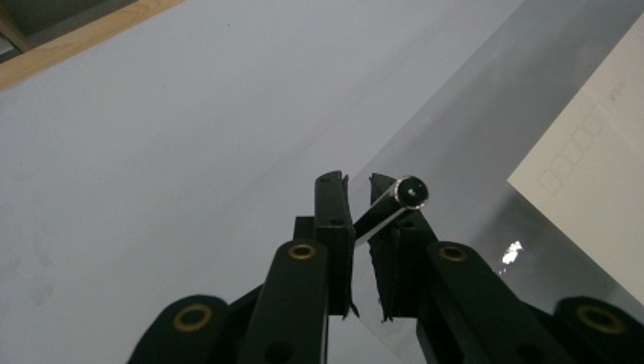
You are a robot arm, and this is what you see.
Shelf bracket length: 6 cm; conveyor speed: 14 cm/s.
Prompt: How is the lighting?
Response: The lighting is rather dim, with a small bright reflection on the glossy surface at the lower right.

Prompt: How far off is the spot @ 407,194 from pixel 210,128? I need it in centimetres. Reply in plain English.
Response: About 20.6 cm, straight-line.

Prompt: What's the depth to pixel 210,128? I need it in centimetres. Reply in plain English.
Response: About 24.9 cm from the camera.

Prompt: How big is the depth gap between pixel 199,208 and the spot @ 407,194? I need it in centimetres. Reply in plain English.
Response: Approximately 14.4 cm.

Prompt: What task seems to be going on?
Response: The robot seems to be handling a slim, pen-like object near a sheet of paper or an envelope.

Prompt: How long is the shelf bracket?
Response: 6 cm

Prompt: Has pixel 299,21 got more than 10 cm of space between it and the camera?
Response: yep

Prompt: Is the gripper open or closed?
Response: The gripper is mostly closed, with a small gap between its jaws.

